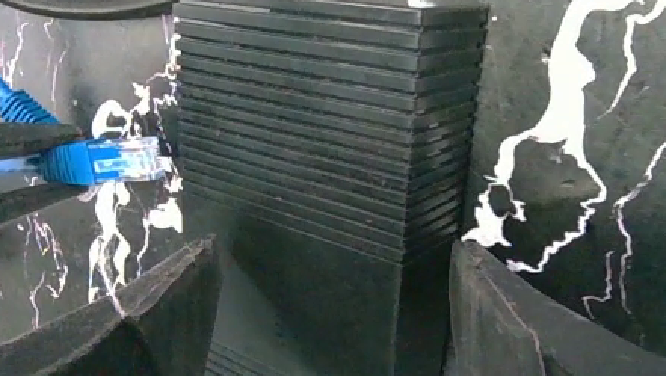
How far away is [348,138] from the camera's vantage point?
132 mm

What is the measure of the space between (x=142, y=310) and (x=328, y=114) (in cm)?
5.5

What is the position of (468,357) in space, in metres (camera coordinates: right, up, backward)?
(0.026, -0.032, -0.122)

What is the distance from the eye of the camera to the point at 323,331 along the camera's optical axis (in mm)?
147

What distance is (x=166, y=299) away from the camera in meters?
0.11

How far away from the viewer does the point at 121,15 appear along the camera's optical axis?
199 millimetres

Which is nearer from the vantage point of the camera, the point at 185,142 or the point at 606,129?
the point at 606,129

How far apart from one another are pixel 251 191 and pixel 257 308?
1.15 inches

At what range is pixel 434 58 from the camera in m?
0.12

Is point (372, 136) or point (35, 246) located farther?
point (35, 246)

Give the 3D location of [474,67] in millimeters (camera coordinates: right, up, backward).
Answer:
(30, 25, -136)

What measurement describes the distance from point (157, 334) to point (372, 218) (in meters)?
0.05

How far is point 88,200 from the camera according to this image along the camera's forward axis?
23.8 cm

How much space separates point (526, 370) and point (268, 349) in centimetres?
8.9

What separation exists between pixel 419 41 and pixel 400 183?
27 mm

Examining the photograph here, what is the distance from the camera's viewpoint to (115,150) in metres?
0.19

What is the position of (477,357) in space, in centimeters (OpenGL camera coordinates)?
(2.5, -2.9, -11.3)

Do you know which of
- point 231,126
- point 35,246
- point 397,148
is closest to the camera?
point 397,148

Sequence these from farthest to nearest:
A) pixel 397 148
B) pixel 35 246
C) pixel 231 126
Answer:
pixel 35 246
pixel 231 126
pixel 397 148

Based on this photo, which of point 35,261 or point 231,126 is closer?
point 231,126

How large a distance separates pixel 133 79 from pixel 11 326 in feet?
0.50

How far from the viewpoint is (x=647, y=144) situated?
122 millimetres

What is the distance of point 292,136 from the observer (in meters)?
0.14
